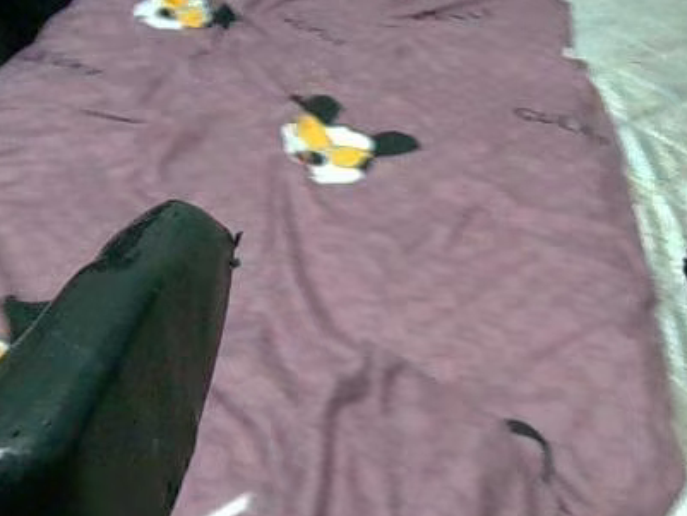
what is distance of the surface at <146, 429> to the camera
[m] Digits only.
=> 0.074
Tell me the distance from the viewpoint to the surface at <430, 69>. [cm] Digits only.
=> 76.3
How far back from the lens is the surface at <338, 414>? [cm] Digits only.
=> 37.9
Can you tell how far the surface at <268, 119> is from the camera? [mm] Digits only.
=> 675
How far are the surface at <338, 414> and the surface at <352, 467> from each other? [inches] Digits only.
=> 1.2
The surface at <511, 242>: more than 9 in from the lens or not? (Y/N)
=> Y
